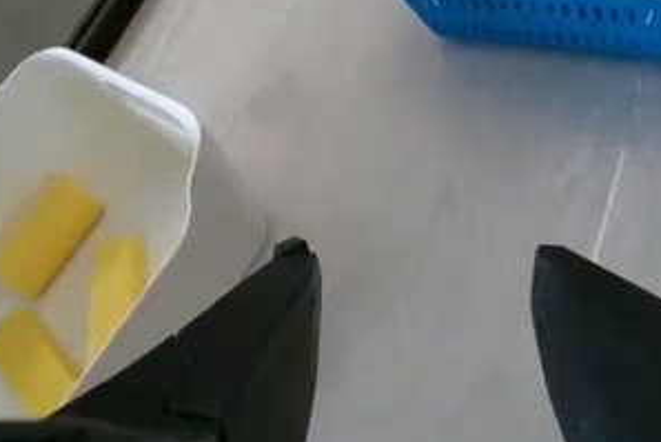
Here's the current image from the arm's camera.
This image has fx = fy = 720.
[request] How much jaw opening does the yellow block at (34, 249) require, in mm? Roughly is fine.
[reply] 33
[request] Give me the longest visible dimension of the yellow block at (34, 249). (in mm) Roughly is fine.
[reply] 61
